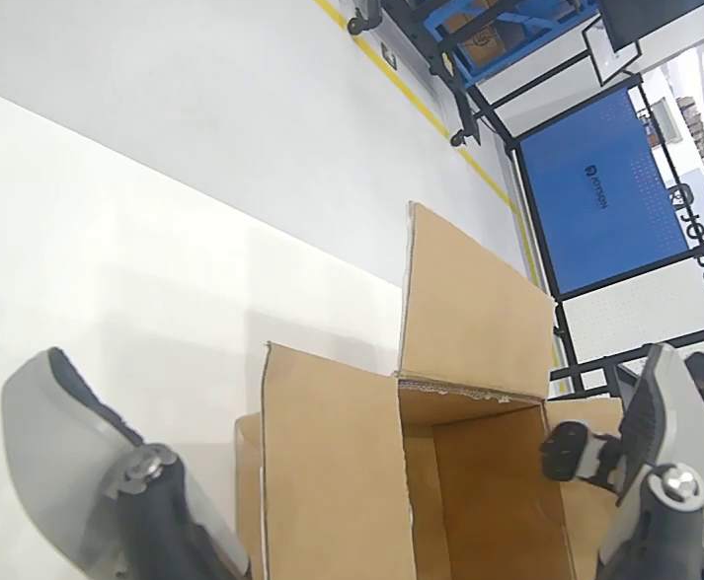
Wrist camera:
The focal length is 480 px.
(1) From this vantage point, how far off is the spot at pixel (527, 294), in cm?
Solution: 47
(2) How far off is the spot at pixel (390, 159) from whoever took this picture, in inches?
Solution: 85
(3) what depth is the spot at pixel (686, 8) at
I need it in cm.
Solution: 233
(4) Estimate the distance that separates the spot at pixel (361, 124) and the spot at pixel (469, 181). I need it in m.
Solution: 1.03
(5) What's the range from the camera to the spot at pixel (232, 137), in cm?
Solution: 145
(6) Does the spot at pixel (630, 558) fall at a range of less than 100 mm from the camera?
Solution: yes
